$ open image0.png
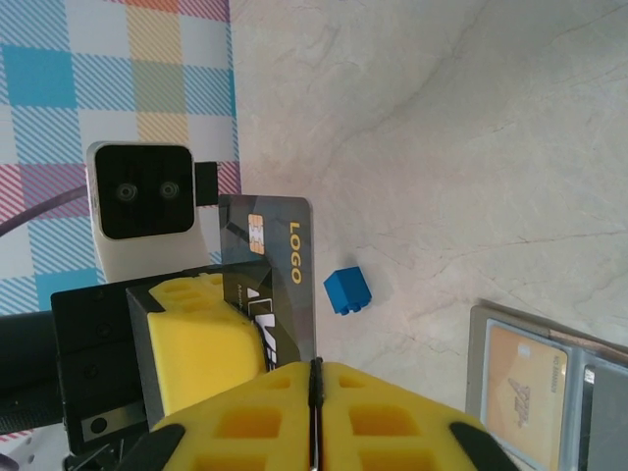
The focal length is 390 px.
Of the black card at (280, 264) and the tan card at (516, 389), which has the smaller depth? black card
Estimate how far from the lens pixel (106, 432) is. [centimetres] 16.2
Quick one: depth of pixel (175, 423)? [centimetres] 6.4
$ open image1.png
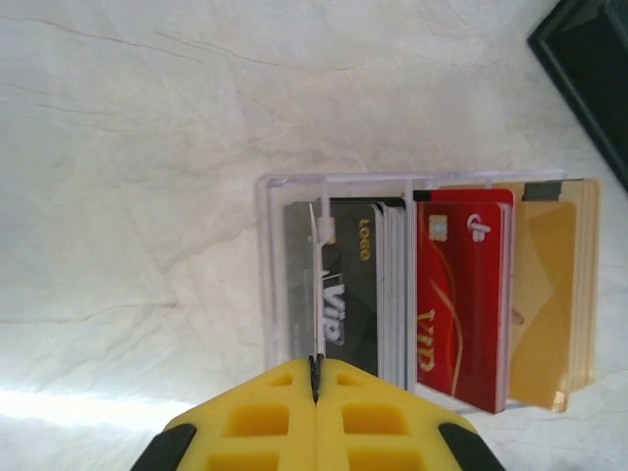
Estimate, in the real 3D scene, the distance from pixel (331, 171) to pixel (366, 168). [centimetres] 2.0
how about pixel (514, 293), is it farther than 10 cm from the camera Yes.
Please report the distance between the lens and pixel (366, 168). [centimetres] 19.9
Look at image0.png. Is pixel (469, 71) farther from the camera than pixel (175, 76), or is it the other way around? pixel (175, 76)
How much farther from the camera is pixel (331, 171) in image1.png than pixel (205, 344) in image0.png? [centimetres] 7.7
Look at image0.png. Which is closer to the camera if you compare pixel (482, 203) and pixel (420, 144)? pixel (482, 203)
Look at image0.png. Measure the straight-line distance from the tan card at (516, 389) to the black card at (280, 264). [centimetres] 23.4
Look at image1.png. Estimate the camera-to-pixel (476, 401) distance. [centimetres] 15.6
